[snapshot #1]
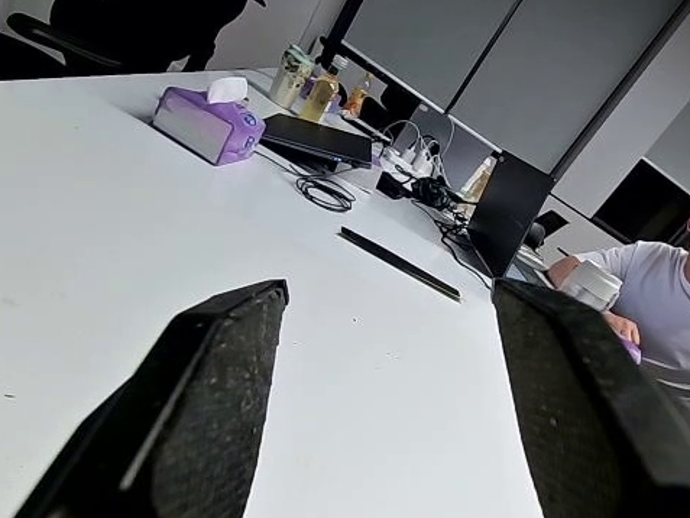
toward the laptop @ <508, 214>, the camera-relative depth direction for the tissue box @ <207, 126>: farther
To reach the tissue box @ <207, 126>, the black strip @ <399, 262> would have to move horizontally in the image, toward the left.
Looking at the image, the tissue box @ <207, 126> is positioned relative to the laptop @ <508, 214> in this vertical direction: up.
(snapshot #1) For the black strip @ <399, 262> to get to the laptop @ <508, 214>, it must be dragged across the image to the right.
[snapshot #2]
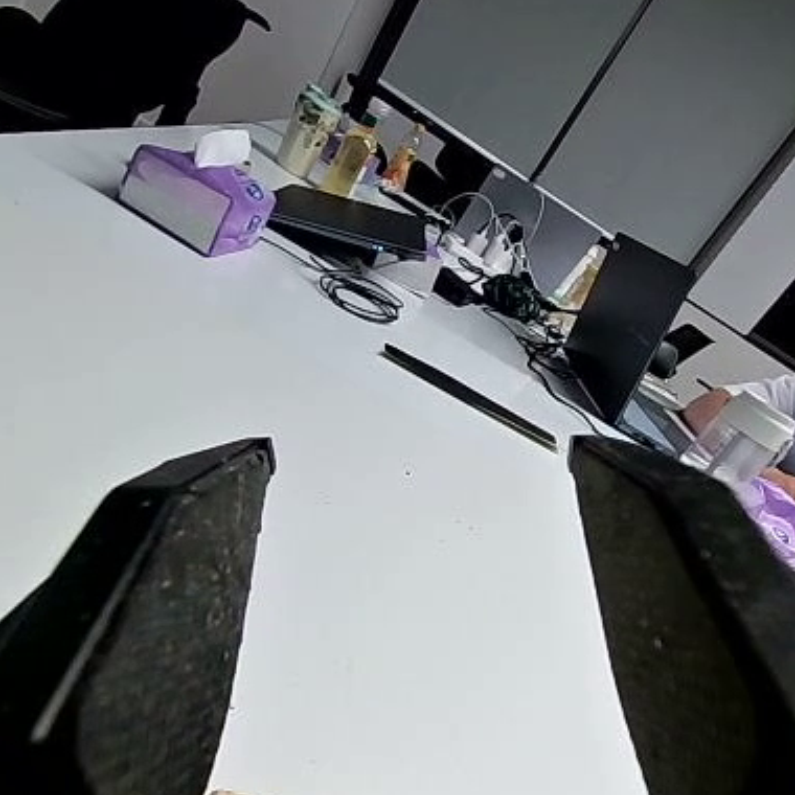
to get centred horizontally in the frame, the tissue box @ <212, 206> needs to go right.
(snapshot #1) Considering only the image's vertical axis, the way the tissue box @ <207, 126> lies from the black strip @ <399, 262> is up.
